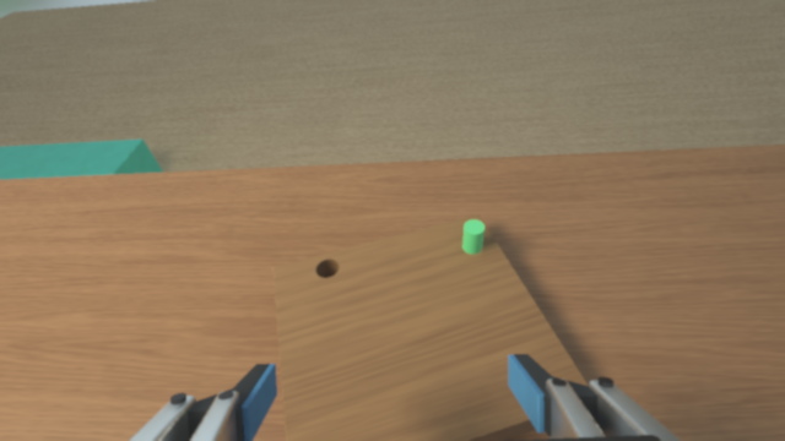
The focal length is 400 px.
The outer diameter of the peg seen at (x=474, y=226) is 1.5 cm.
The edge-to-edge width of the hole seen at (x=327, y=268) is 1.8 cm.
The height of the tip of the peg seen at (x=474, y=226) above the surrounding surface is 2.2 cm.
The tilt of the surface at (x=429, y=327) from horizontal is 0°.
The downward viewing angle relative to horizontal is 45°.
